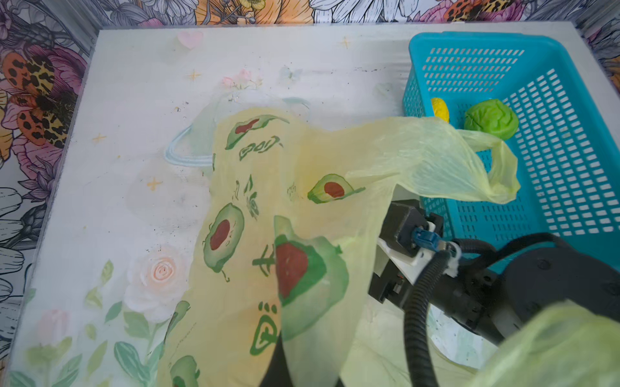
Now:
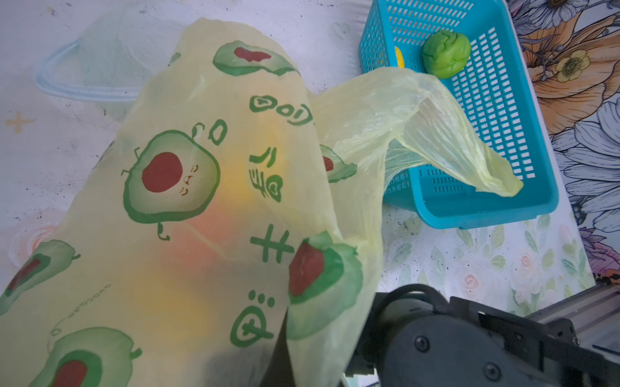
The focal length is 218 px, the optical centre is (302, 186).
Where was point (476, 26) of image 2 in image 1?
[532, 69]
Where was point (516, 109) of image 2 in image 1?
[593, 152]
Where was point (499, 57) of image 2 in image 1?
[563, 97]
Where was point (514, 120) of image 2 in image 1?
[592, 162]
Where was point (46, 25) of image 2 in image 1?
[173, 118]
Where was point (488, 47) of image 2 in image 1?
[549, 88]
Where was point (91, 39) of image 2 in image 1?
[197, 123]
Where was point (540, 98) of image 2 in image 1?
out of view
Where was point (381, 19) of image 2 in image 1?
[418, 84]
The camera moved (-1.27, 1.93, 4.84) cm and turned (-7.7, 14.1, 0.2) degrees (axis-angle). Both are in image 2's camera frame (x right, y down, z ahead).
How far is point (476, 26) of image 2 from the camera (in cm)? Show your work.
Same point in image 1: (532, 69)
Lens distortion: small, but non-square pixels can throw off triangulation
Estimated depth ≈ 39.7 cm
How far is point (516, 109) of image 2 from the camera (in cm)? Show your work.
Same point in image 1: (593, 152)
Lens distortion: small
Corrected for the turn = (593, 152) rotated by (7.7, -14.1, -0.2) degrees = (484, 132)
Disparity in x = 484 - 516 = -32 px
Pixels from centre = 484 - 302 = 182 px
Depth = (focal length * move right - pixels from centre * move ahead) / disparity = (218 * (-1.27) - 182 * 4.84) / (-32) = (-276.86 - 880.88) / (-32) = -1157.74 / (-32) = 36.2 cm
